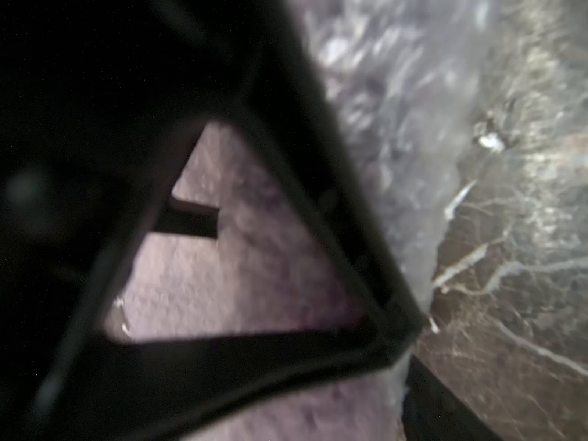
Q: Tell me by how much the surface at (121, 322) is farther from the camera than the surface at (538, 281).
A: 11.6cm.
